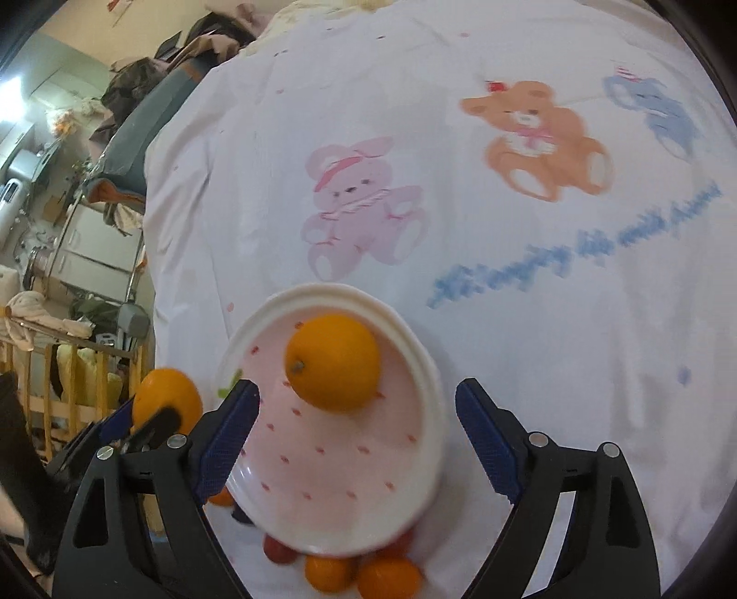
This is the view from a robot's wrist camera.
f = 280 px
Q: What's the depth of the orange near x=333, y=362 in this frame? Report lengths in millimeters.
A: 154 mm
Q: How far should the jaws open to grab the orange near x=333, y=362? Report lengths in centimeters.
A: 6 cm
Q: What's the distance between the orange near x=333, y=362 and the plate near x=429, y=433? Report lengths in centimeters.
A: 7 cm
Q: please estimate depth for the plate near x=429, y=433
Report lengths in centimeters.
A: 14 cm
